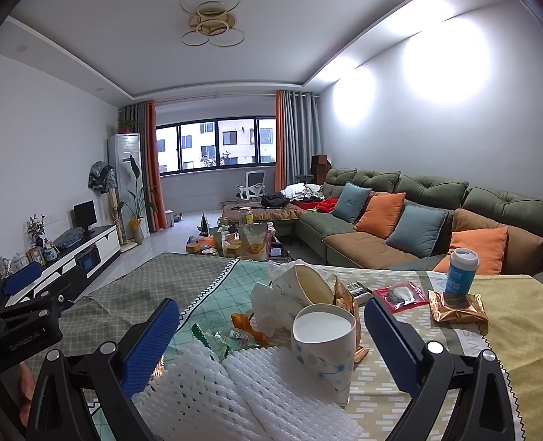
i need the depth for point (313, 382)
That's 14.4 cm.
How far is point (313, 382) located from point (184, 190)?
My estimate is 478.7 cm.
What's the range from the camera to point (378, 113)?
Approximately 223.4 cm.
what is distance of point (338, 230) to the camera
Close to 183.4 cm.
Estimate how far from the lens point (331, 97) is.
327.0 cm or so.
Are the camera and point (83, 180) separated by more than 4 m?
No
